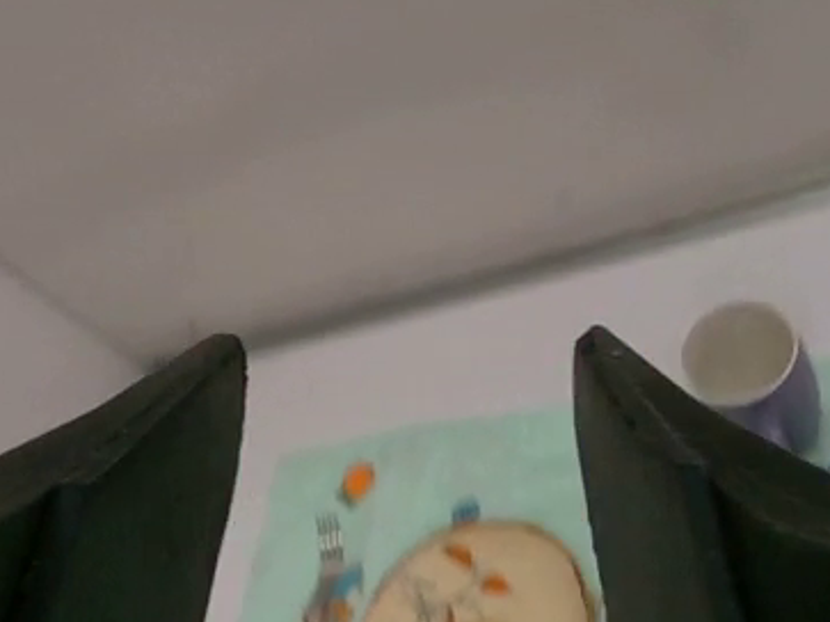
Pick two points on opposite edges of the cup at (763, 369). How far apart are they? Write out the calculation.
Real size ≈ 9.1 cm
Opposite edges: (693, 329), (818, 401)
Apparent size = √((818 - 693)² + (401 - 329)²) = 144 px
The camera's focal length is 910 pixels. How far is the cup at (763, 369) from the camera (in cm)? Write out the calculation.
Distance from the camera = focal length × real size / apparent size = 910 × 9.1 / 144 = 57.5 cm
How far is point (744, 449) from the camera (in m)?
0.09
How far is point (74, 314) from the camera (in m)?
1.09
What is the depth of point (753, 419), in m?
0.57
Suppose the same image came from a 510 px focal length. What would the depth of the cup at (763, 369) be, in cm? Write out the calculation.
Distance from the camera = focal length × real size / apparent size = 510 × 9.1 / 144 = 32.2 cm
